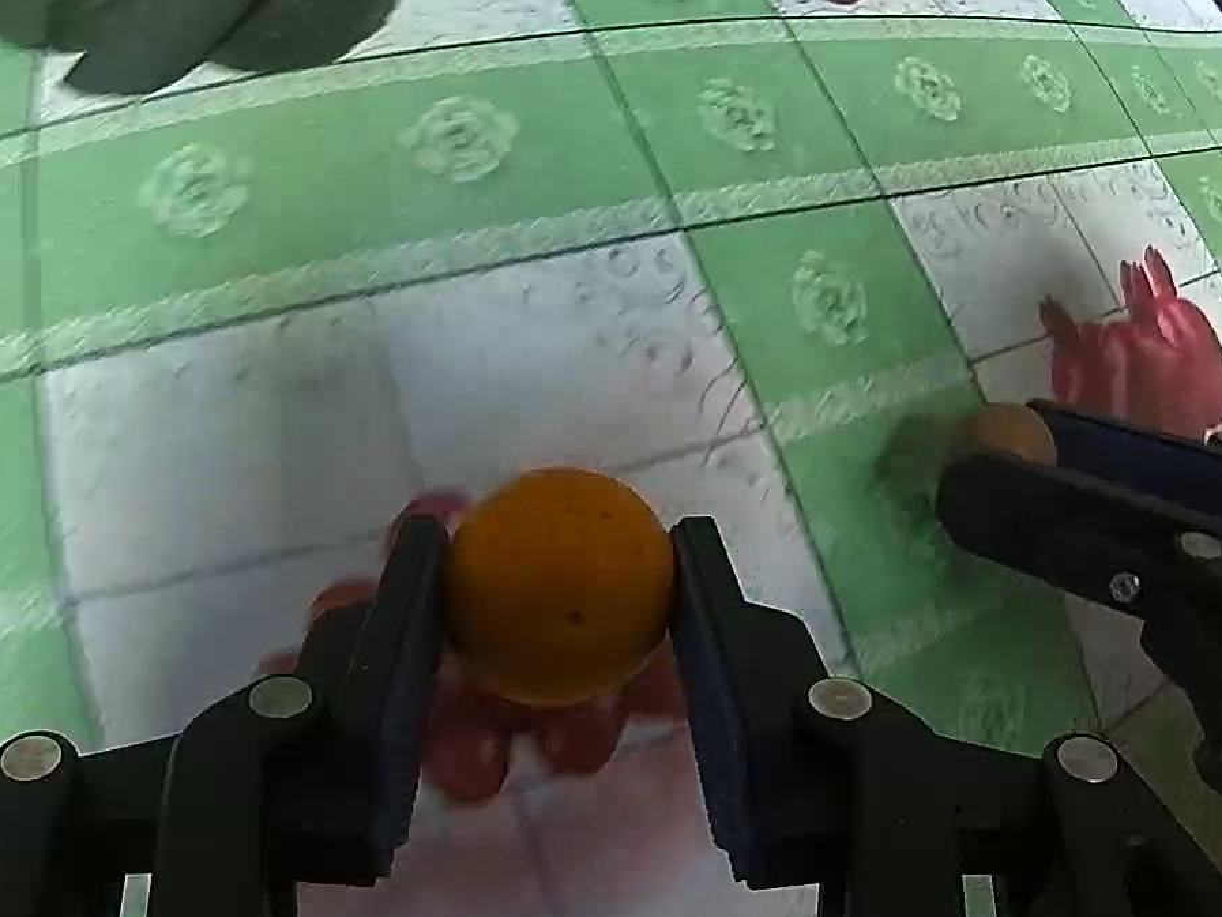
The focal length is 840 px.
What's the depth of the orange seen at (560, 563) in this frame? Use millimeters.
105
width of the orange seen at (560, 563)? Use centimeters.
3.0
